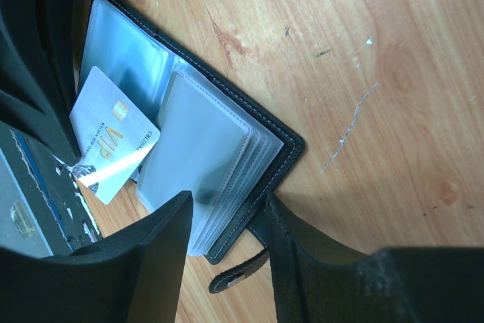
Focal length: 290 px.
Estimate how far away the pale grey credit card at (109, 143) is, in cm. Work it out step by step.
True size ≈ 5.4 cm
Endpoints: (72, 109), (135, 167)
Apparent size = √((135 - 72)² + (167 - 109)²) = 86 px
Distance = focal length × true size / apparent size = 290 × 5.4 / 86 = 18.2 cm
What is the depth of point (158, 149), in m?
0.168
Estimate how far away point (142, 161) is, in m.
0.181
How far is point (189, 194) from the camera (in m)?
0.138
